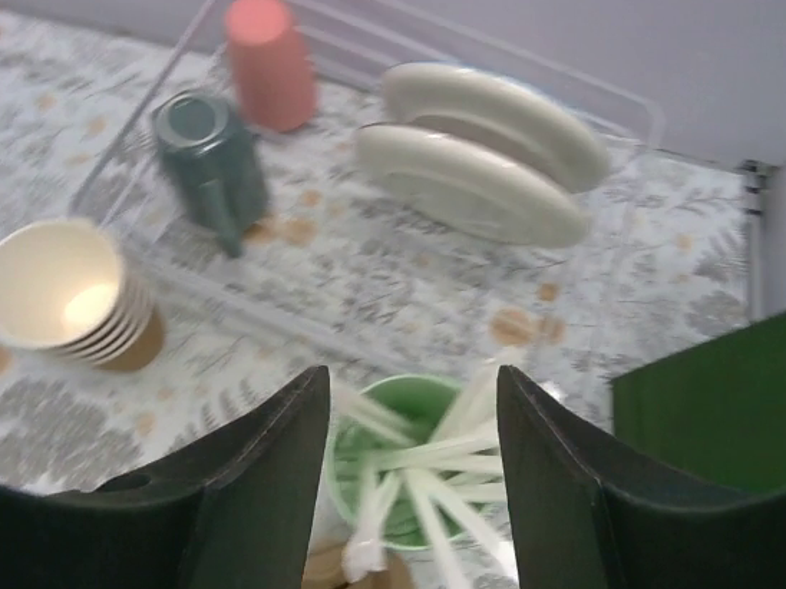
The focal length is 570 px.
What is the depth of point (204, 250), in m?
0.527
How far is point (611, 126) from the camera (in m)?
0.537
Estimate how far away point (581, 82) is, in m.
0.505
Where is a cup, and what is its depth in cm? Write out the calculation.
Position in the image: (58, 290)
Edge pixels: (57, 356), (90, 224)
Size in the image = √((90 − 57)² + (356 − 224)²) = 136 px
Physical size ≈ 8.9 cm
Distance = focal length × physical size ÷ size in the image = 570 × 8.9 ÷ 136 = 37.3 cm
